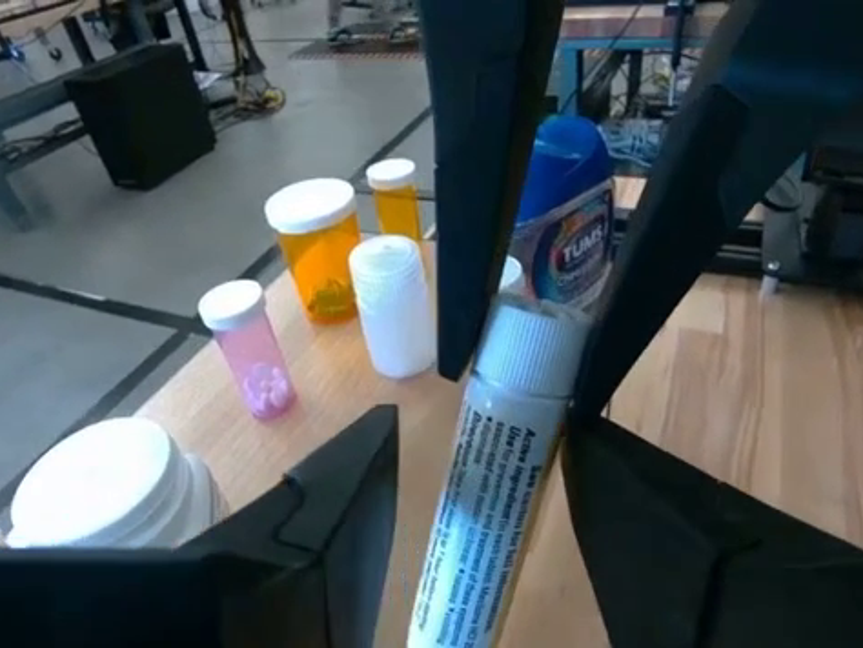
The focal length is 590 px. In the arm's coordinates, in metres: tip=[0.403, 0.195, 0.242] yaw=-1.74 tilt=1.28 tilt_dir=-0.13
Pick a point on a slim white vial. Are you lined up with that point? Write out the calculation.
Slim white vial: at (487, 475)
Spot straight below the gripper: (491, 435)
Gap right in the image ≈ -0.001 m
Gap up in the image ≈ -0.010 m
Image right, in the arm's axes = (cos(yaw), sin(yaw)) = (cos(-1.74), sin(-1.74)) = (-0.168, -0.986)
Image up, in the arm's axes = (-sin(yaw), cos(yaw)) = (0.986, -0.168)
Move = gap right · image right + gap up · image up = -0.001 · (-0.168, -0.986) + (-0.010) · (0.986, -0.168) = (-0.010, 0.003) m
Goal = tip + move = (0.403, 0.195) + (-0.010, 0.003) = (0.393, 0.198) m
Distance to move = √((-0.010)² + 0.003²) = 0.010 m
Lined up (within 0.02 m)? 0.010 < 0.02, so yes
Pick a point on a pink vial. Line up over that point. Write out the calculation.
Pink vial: at (246, 346)
Spot straight below the gripper: (491, 435)
Gap right in the image ≈ -0.100 m
Gap up in the image ≈ 0.119 m
Image right, in the arm's axes = (cos(yaw), sin(yaw)) = (cos(-1.74), sin(-1.74)) = (-0.168, -0.986)
Image up, in the arm's axes = (-sin(yaw), cos(yaw)) = (0.986, -0.168)
Move = gap right · image right + gap up · image up = -0.100 · (-0.168, -0.986) + 0.119 · (0.986, -0.168) = (0.134, 0.079) m
Goal = tip + move = (0.403, 0.195) + (0.134, 0.079) = (0.537, 0.274) m
Distance to move = √(0.134² + 0.079²) = 0.156 m
Lined up already (within 0.02 m)? 0.156 ≥ 0.02, so no
